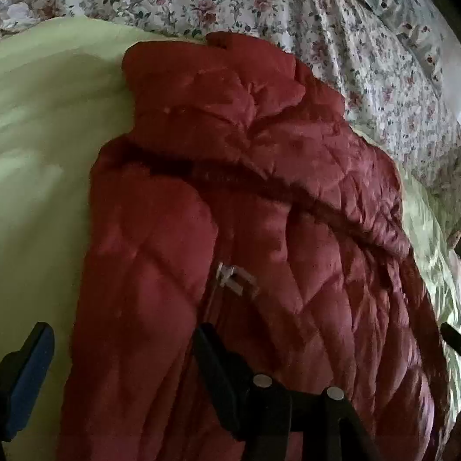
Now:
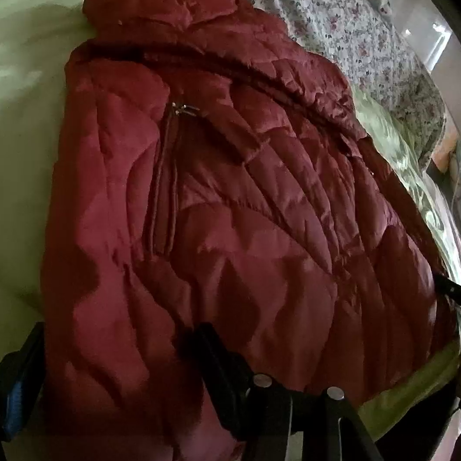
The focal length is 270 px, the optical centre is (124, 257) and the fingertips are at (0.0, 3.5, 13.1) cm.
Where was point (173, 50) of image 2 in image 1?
[231, 169]
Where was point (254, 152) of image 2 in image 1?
[296, 354]
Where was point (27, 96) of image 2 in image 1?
[38, 218]
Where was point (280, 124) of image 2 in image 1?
[332, 272]
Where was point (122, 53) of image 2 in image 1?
[166, 162]
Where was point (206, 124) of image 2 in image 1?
[253, 310]
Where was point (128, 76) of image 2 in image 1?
[169, 214]
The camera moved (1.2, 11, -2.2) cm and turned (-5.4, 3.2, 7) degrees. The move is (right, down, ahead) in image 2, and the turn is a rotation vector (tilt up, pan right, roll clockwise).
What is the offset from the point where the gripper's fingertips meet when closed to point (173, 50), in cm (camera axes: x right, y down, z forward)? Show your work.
In image 1: (231, 169)
Lens distortion: too large to triangulate
Depth by eye ~ 20.4 cm
Right of the camera ~ 4.9 cm
Down from the camera ~ -20.3 cm
Offset = (right, down, depth) - fingertips = (4.9, -20.3, 20.4) - (0.0, 3.5, 13.1) = (4.9, -23.8, 7.3) cm
Between the fingers? no
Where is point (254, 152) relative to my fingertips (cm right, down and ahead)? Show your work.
In image 1: (296, 354)
Lens distortion: too large to triangulate
Depth by eye ~ 16.7 cm
Right of the camera ~ 9.4 cm
Down from the camera ~ -7.5 cm
Offset = (right, down, depth) - fingertips = (9.4, -7.5, 16.7) - (0.0, 3.5, 13.1) = (9.4, -11.0, 3.6) cm
Between the fingers? no
